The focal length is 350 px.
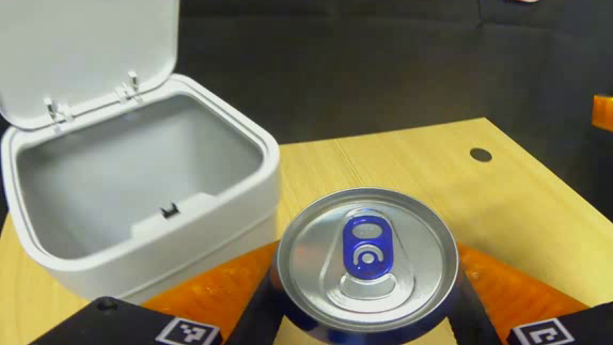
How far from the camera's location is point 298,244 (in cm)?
11.9

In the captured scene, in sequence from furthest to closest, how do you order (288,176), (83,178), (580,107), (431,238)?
(580,107) > (288,176) > (83,178) > (431,238)

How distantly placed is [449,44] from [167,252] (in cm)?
62.8

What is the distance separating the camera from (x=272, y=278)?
0.394 feet

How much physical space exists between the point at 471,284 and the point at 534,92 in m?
0.949

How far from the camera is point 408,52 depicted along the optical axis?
580mm

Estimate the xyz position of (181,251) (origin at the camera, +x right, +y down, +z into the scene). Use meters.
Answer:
(-0.089, 0.066, 0.227)

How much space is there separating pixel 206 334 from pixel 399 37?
23.37 inches

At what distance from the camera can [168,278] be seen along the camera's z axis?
0.771 ft

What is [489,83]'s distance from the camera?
731mm

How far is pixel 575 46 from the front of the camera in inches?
25.02

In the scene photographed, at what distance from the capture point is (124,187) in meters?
0.399

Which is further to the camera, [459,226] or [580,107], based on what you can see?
[580,107]

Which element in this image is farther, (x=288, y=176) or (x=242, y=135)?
(x=288, y=176)

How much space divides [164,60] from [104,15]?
97 millimetres

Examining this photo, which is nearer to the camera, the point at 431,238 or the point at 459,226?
the point at 431,238

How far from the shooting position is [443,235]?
4.50 inches

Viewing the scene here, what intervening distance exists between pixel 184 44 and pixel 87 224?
1.030 feet

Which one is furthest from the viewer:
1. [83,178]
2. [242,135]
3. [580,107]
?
[580,107]

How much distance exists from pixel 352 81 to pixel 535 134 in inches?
28.44

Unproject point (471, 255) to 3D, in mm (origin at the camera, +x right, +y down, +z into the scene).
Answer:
(64, 41, 123)

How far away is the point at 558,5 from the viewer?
54.8cm

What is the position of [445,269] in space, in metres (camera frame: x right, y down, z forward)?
(0.046, 0.040, 0.108)
